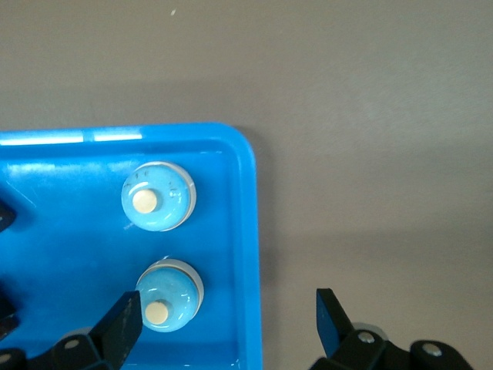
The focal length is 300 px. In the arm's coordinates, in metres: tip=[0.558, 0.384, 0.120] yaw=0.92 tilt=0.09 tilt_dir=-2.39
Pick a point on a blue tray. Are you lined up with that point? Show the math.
Blue tray: pixel (72, 250)
Going straight down, the gripper lands at: (244, 246)
Gap right in the image ≈ -0.175 m
Gap up in the image ≈ -0.015 m
Image right, in the arm's axes = (cos(yaw), sin(yaw)) = (cos(0.92), sin(0.92)) = (0.606, 0.796)
Image up, in the arm's axes = (-sin(yaw), cos(yaw)) = (-0.796, 0.606)
Move = gap right × image right + gap up × image up = -0.175 × (0.606, 0.796) + (-0.015) × (-0.796, 0.606) = (-0.094, -0.148) m
New position = tip + move = (0.558, 0.384) + (-0.094, -0.148) = (0.464, 0.236) m
Distance to move = √((-0.094)² + (-0.148)²) = 0.175 m
Lined up (within 0.02 m)? 0.175 ≥ 0.02, so no
